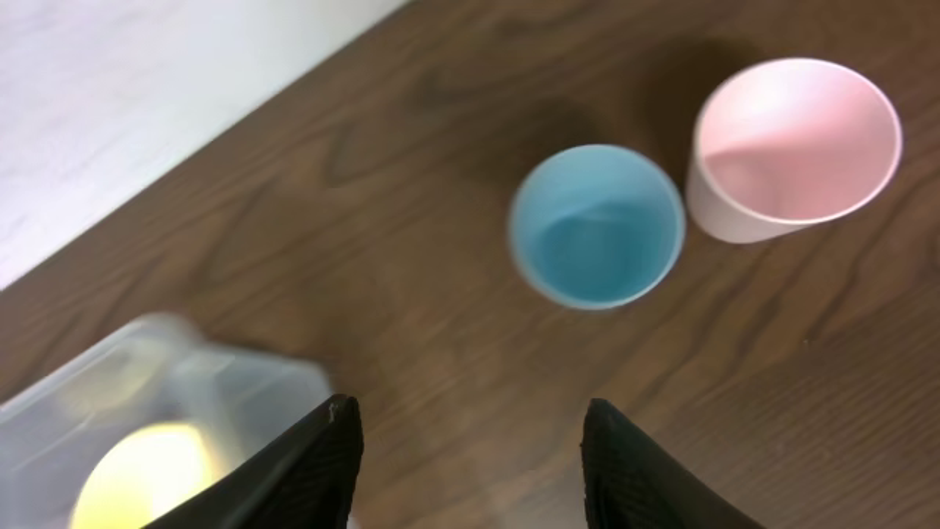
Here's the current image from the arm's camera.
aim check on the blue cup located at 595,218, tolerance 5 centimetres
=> No
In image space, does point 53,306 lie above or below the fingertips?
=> Above
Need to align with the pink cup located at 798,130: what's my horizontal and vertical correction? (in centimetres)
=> Right 17 centimetres, then up 3 centimetres
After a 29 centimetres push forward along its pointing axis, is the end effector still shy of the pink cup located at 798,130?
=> No
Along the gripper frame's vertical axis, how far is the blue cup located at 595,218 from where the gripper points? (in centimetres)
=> Down 3 centimetres
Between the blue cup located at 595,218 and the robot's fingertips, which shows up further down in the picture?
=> The robot's fingertips
